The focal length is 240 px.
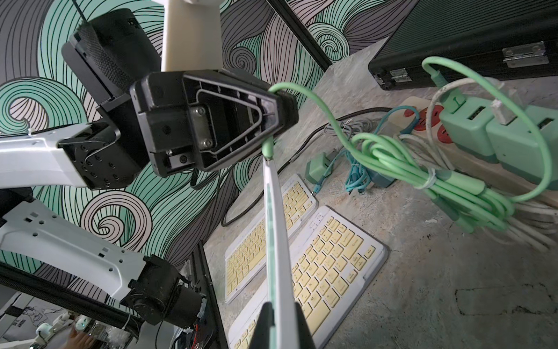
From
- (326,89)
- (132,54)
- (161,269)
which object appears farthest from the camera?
(326,89)

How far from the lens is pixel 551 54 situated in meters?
0.218

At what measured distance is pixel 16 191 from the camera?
1.105 ft

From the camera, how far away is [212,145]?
174 millimetres

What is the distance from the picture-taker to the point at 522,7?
0.781 feet

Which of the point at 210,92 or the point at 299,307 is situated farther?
the point at 210,92

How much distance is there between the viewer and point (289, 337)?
2.55 inches

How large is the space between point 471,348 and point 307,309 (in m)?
0.163

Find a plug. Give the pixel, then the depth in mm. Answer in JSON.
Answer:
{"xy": [267, 149], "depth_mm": 151}

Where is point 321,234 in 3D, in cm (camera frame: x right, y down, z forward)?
(6.3, 8.2, 34.7)

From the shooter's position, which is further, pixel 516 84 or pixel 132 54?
pixel 516 84

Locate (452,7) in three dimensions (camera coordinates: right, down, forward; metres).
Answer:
(0.239, -0.215, 0.332)

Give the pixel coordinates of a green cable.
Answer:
[340,133]

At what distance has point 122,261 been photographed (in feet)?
1.302

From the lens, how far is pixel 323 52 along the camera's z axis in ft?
2.777

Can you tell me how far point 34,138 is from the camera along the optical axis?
0.261 m

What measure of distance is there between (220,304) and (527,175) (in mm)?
458

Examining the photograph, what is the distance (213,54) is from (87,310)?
748 millimetres

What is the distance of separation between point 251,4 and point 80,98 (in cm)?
53.8
